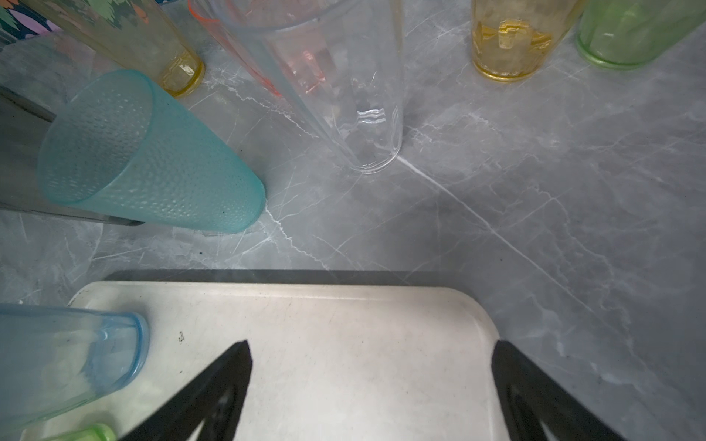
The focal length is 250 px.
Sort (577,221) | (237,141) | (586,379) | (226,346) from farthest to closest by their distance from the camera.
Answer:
(237,141) > (226,346) > (577,221) > (586,379)

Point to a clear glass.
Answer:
(367, 113)

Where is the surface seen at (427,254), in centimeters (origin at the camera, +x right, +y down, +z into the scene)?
(5.8, 2.4, 19.0)

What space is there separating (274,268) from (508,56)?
0.25 m

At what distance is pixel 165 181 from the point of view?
0.15m

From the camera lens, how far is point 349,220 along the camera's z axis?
21.5 centimetres

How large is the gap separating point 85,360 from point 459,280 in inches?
10.74

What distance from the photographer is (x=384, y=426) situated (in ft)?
0.55

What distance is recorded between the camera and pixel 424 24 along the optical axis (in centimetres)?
24.5

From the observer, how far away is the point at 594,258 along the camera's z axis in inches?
6.24

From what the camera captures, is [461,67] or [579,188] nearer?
[579,188]

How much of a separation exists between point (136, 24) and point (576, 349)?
0.45 meters

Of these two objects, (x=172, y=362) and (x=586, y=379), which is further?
(x=172, y=362)

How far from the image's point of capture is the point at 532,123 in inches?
7.54

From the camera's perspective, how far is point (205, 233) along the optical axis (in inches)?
10.01

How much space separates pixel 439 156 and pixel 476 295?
108 millimetres

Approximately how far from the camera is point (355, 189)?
0.724ft

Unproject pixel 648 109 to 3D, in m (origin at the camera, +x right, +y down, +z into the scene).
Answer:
(0.223, -0.079, 0.170)
